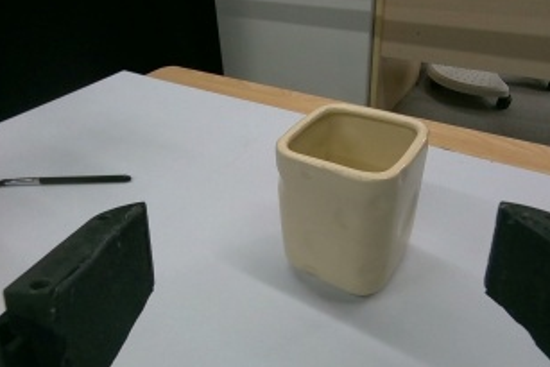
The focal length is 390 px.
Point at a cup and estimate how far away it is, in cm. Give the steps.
Pixel: (352, 153)
Opposite edges: (325, 279), (359, 109)
Span in pixels = √((359 - 325)² + (279 - 109)²) = 173 px
Real span ≈ 12.3 cm
Distance = focal length × real span / span in pixels = 390 × 12.3 / 173 = 27.7 cm
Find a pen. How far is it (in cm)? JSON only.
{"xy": [111, 178], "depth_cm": 41.4}
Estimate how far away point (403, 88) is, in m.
1.856
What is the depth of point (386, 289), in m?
0.283
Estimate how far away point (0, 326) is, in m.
0.060
